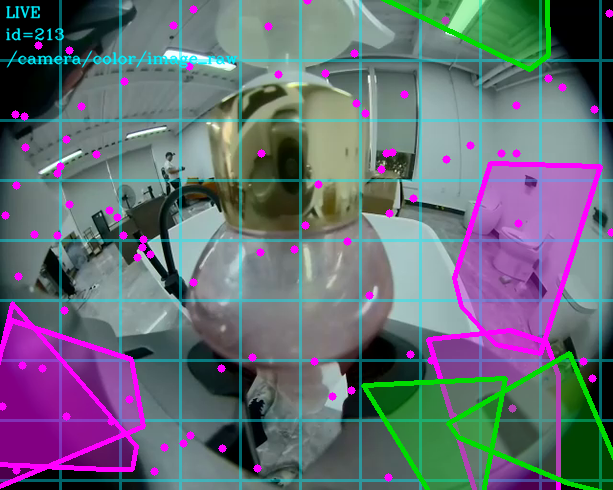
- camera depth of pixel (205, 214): 0.95 m
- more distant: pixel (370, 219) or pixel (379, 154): pixel (379, 154)
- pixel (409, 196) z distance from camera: 2.34 m
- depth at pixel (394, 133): 1.97 m
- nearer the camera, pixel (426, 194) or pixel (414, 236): pixel (414, 236)
